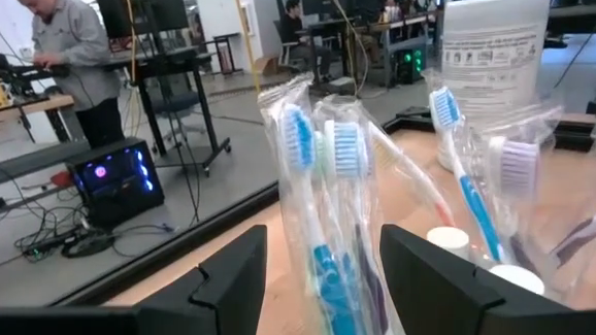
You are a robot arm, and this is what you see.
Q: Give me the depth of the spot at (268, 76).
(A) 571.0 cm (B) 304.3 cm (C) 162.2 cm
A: A
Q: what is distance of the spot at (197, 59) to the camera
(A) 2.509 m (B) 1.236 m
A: A
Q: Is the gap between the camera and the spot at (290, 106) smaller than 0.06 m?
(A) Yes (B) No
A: B
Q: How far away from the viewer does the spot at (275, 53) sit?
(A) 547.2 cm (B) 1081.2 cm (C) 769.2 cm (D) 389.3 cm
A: A
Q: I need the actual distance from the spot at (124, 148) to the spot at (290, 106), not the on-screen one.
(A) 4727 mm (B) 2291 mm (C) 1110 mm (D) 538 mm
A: B
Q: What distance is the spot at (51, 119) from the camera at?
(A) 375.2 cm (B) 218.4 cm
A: B
